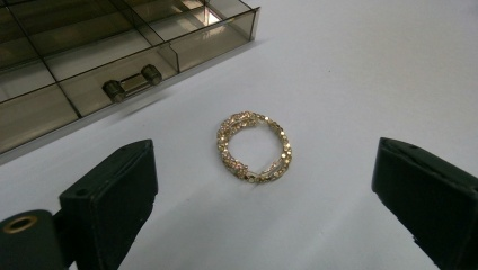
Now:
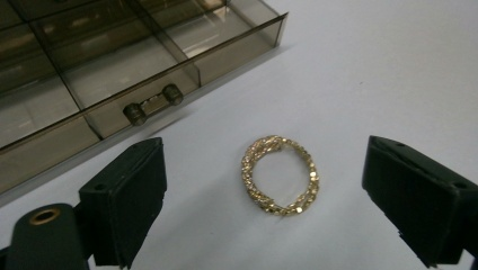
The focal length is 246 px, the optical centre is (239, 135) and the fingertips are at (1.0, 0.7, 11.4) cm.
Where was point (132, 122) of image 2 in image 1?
[111, 97]
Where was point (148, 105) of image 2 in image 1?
[127, 82]
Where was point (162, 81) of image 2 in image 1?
[141, 61]
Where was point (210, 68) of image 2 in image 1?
[187, 54]
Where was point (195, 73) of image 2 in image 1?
[173, 57]
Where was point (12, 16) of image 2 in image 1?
out of view
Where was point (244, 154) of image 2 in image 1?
[220, 127]
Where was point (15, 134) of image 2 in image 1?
out of view
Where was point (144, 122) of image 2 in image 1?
[124, 99]
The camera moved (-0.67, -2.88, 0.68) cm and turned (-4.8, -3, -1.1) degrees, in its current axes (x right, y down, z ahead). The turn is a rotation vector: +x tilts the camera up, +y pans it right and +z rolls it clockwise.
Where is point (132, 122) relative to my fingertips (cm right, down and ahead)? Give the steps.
In image 1: (111, 97)
Lens distortion: small
Corrected for the turn = (111, 97) rotated by (4.8, 3, 1.1) degrees = (126, 74)
Parallax in y = 74 - 122 = -48 px
Pixels from centre = 74 - 135 = -61 px
Depth = (focal length * move down - pixels from centre * move ahead) / parallax = (246 * (-2.88) - (-61) * 0.68) / (-48) = (-708.48 - (-41.48)) / (-48) = -667 / (-48) = 13.9 cm
Right of the camera = (x - centre x) * depth / focal length = (132 - 239) * 13.9 / 246 = -6.0 cm
Down from the camera = (y - centre y) * depth / focal length = (122 - 135) * 13.9 / 246 = -0.7 cm
From the fingertips = (right, down, depth) - fingertips = (-6.0, -0.7, 13.9) - (1.0, 0.7, 11.4) = (-7.0, -1.4, 2.5) cm
Between the fingers? no
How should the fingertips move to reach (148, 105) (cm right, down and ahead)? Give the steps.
In image 1: (127, 82)
Lens distortion: small
Corrected for the turn = (127, 82) rotated by (4.8, 3, 1.1) degrees = (141, 59)
Parallax in y = 59 - 105 = -46 px
Pixels from centre = 59 - 135 = -76 px
Depth = (focal length * move down - pixels from centre * move ahead) / parallax = (246 * (-2.88) - (-76) * 0.68) / (-46) = (-708.48 - (-51.68)) / (-46) = -656.8 / (-46) = 14.3 cm
Right of the camera = (x - centre x) * depth / focal length = (148 - 239) * 14.3 / 246 = -5.3 cm
Down from the camera = (y - centre y) * depth / focal length = (105 - 135) * 14.3 / 246 = -1.7 cm
From the fingertips = (right, down, depth) - fingertips = (-5.3, -1.7, 14.3) - (1.0, 0.7, 11.4) = (-6.3, -2.4, 2.9) cm
Between the fingers? no
